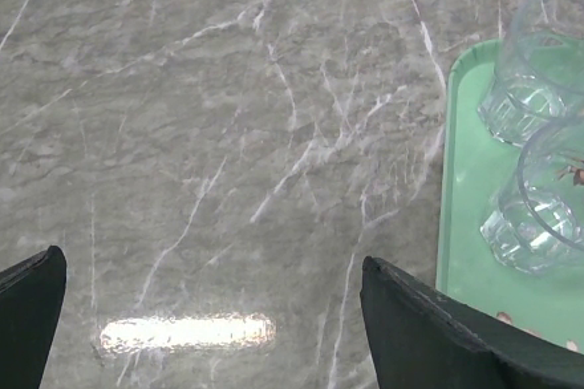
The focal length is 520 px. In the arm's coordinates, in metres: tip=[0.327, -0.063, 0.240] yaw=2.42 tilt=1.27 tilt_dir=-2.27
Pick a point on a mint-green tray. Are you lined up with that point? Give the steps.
Mint-green tray: at (576, 307)
Where the gripper would land if lowered straight down: (245, 354)
Error right in the image ≈ 0.224 m
Error up in the image ≈ 0.030 m
Image right, in the arm's axes = (cos(yaw), sin(yaw)) = (cos(2.42), sin(2.42)) = (-0.751, 0.661)
Image up, in the arm's axes = (-sin(yaw), cos(yaw)) = (-0.661, -0.751)
Move = error right × image right + error up × image up = 0.224 × (-0.751, 0.661) + 0.030 × (-0.661, -0.751) = (-0.188, 0.126) m
New position = tip + move = (0.327, -0.063) + (-0.188, 0.126) = (0.139, 0.063) m
Distance to move = √((-0.188)² + 0.126²) = 0.226 m
Lined up (within 0.02 m)? 0.226 ≥ 0.02, so no
